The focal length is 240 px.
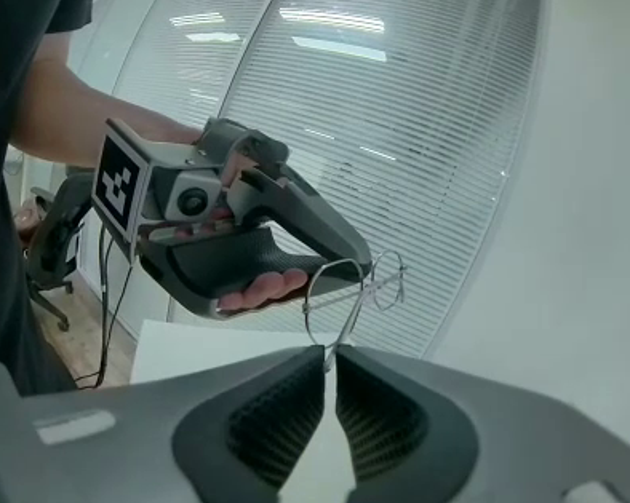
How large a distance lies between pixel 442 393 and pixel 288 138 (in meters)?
0.86

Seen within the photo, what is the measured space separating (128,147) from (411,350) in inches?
34.32

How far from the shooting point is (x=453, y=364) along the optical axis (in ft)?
2.12

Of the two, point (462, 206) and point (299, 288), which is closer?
point (299, 288)

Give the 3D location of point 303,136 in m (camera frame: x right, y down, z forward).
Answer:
(-0.045, -0.393, 0.770)

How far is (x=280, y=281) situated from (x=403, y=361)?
6.6 cm

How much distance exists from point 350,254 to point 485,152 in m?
0.75

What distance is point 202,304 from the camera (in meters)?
0.10

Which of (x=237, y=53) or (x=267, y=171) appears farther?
(x=237, y=53)

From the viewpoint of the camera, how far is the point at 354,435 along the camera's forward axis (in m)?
0.09

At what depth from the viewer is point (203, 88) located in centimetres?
86.6

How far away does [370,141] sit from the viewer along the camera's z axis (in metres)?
0.70

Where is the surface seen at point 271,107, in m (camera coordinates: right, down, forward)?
(-0.168, -0.522, 0.788)

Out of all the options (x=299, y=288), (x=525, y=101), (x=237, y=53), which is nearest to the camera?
(x=299, y=288)

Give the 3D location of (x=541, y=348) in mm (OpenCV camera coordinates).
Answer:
(587, 276, 471)

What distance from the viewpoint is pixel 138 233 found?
0.306ft

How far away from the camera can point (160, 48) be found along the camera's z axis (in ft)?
3.02

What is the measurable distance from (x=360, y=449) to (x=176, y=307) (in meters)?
1.25

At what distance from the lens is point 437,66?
59.0 centimetres

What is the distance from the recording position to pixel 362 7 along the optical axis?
2.004 feet

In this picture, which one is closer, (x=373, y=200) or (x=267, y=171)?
(x=267, y=171)

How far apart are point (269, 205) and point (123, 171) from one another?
0.234ft

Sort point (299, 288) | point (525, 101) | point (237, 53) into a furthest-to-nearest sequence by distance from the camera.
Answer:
point (237, 53)
point (525, 101)
point (299, 288)
